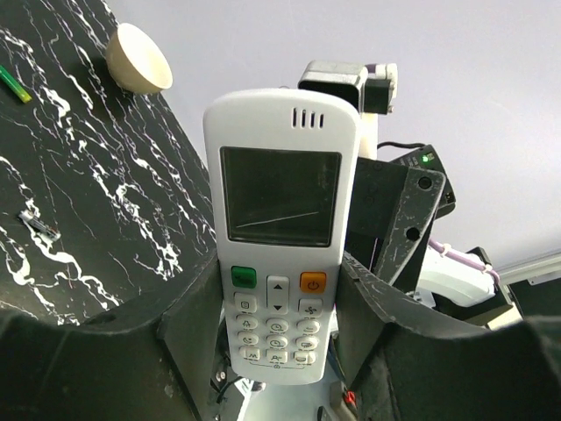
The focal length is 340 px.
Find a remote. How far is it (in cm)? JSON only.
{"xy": [283, 145], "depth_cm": 10.4}
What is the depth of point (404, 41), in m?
0.636
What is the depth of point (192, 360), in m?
0.102
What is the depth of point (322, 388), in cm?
78.8
